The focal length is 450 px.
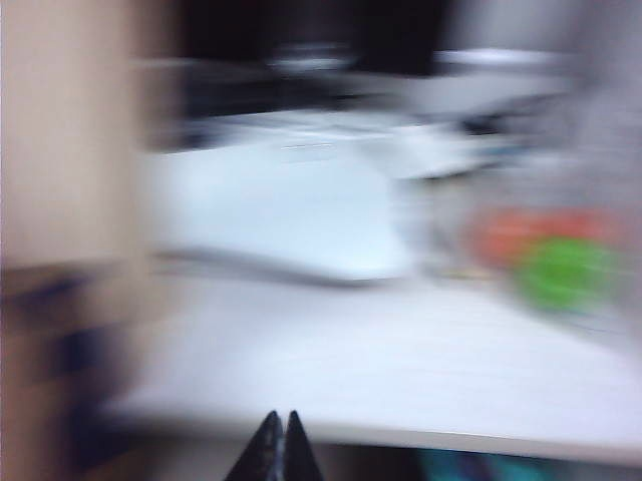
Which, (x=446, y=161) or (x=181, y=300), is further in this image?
(x=446, y=161)

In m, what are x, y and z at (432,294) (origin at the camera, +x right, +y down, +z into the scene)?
(0.115, 0.060, 0.494)

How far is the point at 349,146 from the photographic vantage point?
68.2cm

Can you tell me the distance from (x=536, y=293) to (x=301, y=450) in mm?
428

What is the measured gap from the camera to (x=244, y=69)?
74.6 centimetres

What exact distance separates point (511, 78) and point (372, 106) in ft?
0.764

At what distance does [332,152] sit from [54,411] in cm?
46.6

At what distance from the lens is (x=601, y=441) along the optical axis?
1.167ft

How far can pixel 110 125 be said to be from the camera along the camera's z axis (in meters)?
0.317

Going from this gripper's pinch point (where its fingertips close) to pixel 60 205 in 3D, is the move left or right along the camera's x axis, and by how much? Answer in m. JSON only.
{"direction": "left", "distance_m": 0.163}

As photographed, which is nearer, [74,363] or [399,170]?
[74,363]

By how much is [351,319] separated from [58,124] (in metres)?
0.298

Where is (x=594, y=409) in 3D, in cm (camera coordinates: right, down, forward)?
(22.3, 14.2, 38.1)

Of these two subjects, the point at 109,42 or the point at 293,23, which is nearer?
the point at 109,42

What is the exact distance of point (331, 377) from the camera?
1.300 feet

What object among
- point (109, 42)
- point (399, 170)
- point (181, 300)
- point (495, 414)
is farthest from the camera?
point (399, 170)

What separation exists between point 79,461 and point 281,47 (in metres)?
0.566

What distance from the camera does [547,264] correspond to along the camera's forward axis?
442mm

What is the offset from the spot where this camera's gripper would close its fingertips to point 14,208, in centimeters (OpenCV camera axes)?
(-18.6, -5.6, 19.0)

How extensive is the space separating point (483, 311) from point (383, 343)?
120 mm

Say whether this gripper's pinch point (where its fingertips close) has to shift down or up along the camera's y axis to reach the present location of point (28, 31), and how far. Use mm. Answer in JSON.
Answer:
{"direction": "up", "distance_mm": 155}

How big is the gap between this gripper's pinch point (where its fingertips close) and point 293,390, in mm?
301

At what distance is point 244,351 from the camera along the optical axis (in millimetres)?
416

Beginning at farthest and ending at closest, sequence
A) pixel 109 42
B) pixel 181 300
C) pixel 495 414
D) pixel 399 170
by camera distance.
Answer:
pixel 399 170 > pixel 181 300 > pixel 495 414 > pixel 109 42

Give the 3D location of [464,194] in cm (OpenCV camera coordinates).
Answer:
(20.7, -6.6, 68.3)

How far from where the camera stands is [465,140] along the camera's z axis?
76.7cm

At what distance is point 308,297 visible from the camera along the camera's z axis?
479 mm
